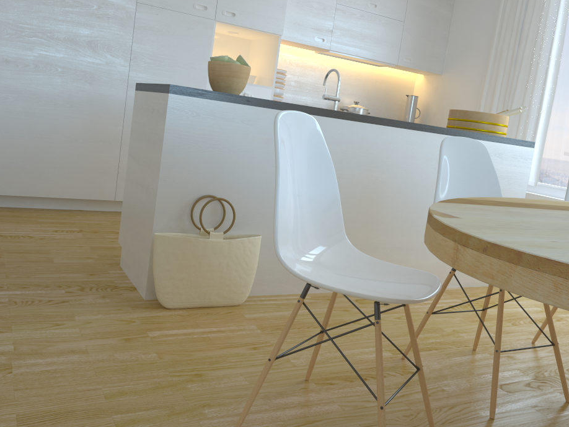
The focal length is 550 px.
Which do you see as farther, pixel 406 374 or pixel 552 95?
pixel 552 95

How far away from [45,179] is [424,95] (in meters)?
3.87

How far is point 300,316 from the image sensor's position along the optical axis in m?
2.53

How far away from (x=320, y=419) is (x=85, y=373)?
2.44 ft

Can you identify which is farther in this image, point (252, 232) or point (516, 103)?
point (516, 103)

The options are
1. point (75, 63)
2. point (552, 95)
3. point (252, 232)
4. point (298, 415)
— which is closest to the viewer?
point (298, 415)

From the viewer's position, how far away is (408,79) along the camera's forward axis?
231 inches

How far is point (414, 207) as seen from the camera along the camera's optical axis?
10.2 feet

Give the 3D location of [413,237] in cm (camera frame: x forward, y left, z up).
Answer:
(314, -74, -14)

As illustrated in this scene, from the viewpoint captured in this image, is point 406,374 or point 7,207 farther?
point 7,207

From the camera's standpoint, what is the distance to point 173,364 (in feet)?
6.23

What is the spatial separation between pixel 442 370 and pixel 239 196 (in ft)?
3.75

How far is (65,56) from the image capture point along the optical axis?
146 inches

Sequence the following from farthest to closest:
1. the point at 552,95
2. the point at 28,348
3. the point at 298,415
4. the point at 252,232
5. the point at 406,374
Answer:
the point at 552,95 > the point at 252,232 > the point at 406,374 > the point at 28,348 > the point at 298,415

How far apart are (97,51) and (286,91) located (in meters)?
1.94

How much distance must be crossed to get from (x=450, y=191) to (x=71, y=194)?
280 centimetres

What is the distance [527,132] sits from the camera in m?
4.57

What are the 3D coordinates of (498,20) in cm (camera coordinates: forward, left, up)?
(489, -195, 176)

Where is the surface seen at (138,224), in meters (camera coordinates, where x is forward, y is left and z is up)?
(2.61, 0.69, -0.05)

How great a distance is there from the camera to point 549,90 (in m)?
4.47

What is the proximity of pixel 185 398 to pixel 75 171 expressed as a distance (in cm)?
265

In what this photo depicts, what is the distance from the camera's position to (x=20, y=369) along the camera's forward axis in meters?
1.73

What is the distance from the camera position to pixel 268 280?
2.74 metres
